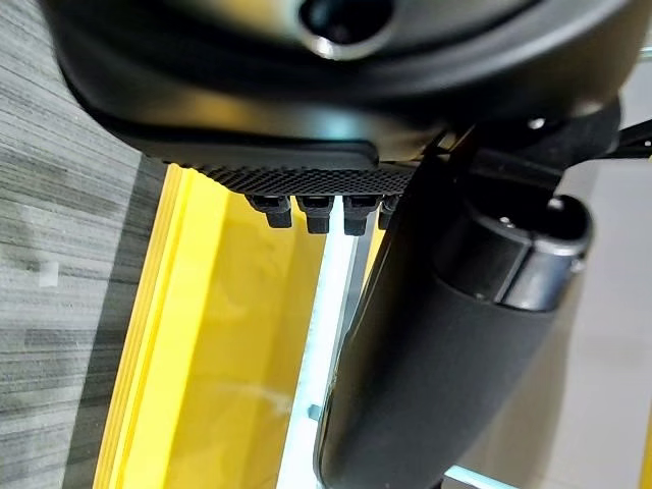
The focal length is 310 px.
### Say which is nearer to the lens: the spot at pixel x=153, y=455 or the spot at pixel x=249, y=380.
The spot at pixel x=153, y=455.

### Depth-wise, the spot at pixel x=124, y=180 or the spot at pixel x=282, y=157: which comes first?
The spot at pixel x=282, y=157.

### Let me know whether the spot at pixel x=21, y=74 is farther from the camera than 190mm. Answer yes or no.
Yes.

